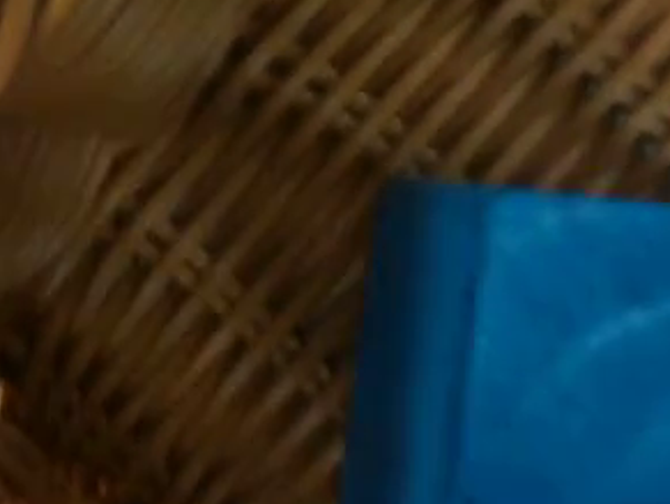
[INFO] which farther the spot at pixel 19,355 or the spot at pixel 521,334: the spot at pixel 19,355
[INFO] which farther the spot at pixel 318,272 or the spot at pixel 641,284: the spot at pixel 318,272
[INFO] the spot at pixel 422,79 z distance from camera: 17.7 centimetres
[INFO] Euclidean the spot at pixel 641,284–the spot at pixel 19,355: 7.8 centimetres
[INFO] the spot at pixel 480,100 z-depth: 17.9 centimetres
